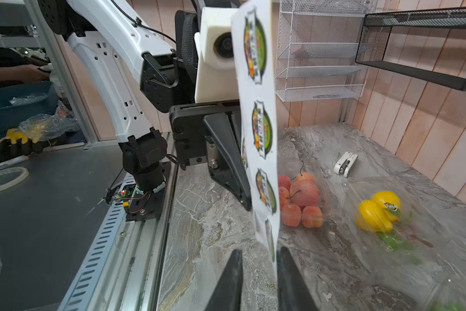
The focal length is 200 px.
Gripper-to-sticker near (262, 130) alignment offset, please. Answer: 0.0 inches to the left and 2.0 inches up
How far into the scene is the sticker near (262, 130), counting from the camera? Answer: 3.9 inches
